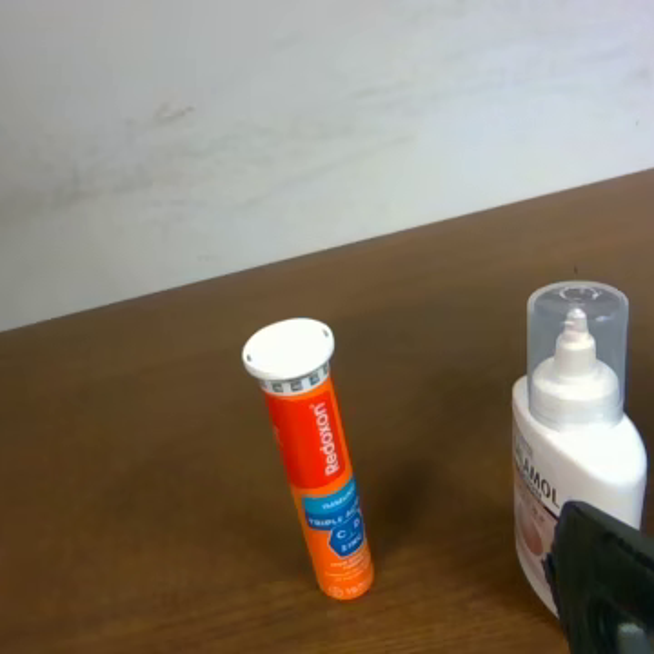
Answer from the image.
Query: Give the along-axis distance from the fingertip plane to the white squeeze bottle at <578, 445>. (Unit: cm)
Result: 9.1 cm.
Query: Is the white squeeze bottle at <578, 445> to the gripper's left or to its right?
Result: Right.
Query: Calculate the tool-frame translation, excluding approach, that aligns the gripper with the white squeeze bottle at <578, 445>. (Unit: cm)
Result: 10.5 cm right and 5.1 cm down.
